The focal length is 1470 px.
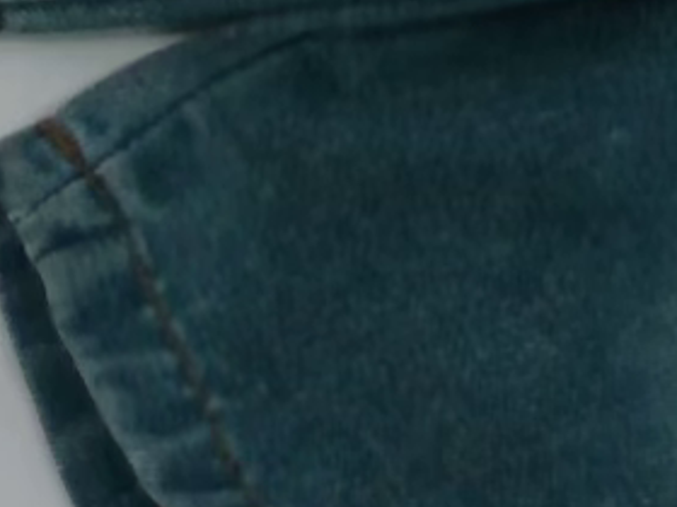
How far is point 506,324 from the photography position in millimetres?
247

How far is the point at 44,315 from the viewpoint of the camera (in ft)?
0.814

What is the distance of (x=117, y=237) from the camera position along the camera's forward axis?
24.9 centimetres

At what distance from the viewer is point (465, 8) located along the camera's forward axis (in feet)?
0.833

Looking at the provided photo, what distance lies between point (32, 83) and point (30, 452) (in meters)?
0.065

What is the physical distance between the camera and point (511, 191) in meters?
0.250

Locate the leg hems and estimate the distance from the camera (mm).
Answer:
(131, 351), 246 mm

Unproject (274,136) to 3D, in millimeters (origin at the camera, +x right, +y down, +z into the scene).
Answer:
(-11, -20, 252)

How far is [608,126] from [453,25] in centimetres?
3.2

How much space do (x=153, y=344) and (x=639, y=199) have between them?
84 mm

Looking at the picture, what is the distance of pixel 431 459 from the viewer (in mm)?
243

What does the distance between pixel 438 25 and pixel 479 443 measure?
0.072 metres

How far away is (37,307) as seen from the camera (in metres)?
0.249

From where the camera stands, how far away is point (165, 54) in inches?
10.05

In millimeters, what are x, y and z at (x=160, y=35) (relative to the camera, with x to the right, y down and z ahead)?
(-31, -39, 259)
